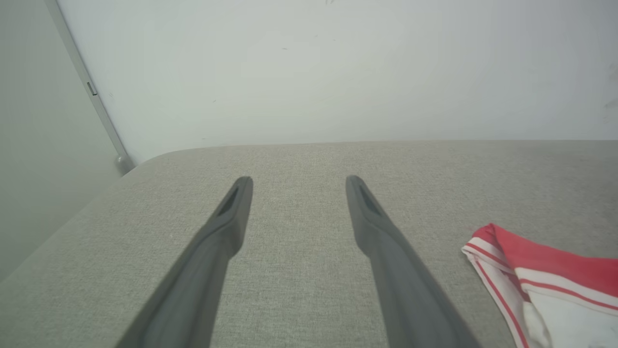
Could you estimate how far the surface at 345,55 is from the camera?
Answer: 56.1 centimetres
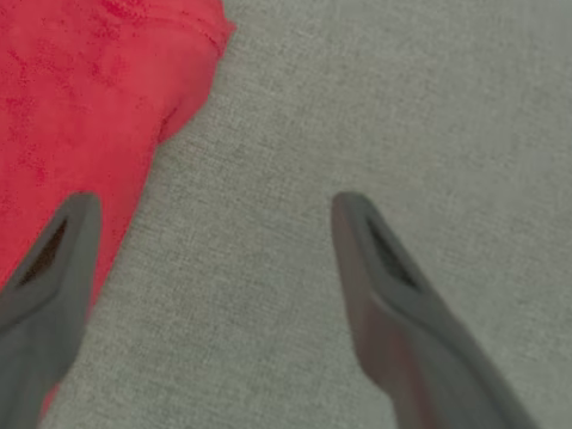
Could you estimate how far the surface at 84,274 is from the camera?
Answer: 9.1 centimetres
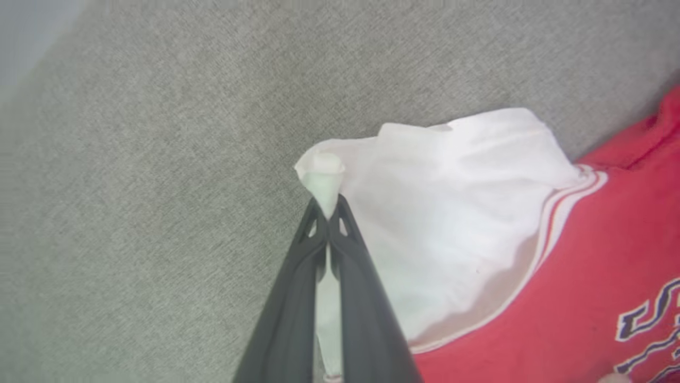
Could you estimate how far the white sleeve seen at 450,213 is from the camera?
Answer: 13.9 centimetres
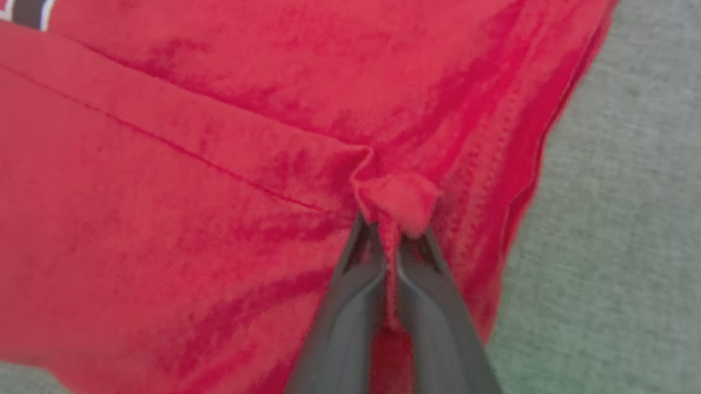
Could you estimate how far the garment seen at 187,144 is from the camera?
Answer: 10.9 centimetres
